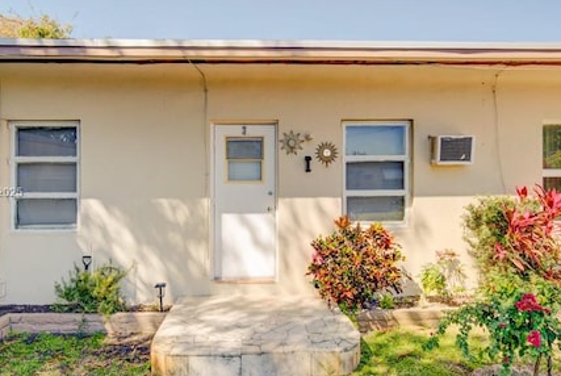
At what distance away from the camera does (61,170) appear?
16.0ft

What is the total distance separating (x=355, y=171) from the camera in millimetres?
5128

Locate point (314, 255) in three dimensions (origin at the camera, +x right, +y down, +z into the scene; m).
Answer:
(0.39, 0.79, 4.54)

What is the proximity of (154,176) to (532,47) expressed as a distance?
4483mm

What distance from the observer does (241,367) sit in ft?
10.8

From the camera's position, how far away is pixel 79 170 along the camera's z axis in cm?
481

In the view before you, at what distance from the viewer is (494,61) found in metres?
4.25

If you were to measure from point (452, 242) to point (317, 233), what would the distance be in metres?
1.76

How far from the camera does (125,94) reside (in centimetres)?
482

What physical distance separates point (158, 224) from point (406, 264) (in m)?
3.18

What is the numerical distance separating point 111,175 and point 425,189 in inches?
157

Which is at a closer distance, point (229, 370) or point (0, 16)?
point (229, 370)

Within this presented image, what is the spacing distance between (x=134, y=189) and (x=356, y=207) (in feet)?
9.31

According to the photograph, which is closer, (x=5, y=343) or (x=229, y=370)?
(x=229, y=370)

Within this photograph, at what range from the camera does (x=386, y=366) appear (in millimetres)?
3505

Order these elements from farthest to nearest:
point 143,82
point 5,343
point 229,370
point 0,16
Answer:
1. point 0,16
2. point 143,82
3. point 5,343
4. point 229,370

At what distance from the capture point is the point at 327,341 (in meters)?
3.51

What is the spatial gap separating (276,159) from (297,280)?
5.11ft

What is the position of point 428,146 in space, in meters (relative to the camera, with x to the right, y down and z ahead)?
(1.90, -0.53, 5.07)

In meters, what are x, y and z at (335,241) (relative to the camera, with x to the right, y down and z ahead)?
(0.61, 0.59, 4.36)

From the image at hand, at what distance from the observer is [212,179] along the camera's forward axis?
195 inches

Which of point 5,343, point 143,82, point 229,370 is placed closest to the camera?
point 229,370

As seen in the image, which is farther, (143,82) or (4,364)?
(143,82)
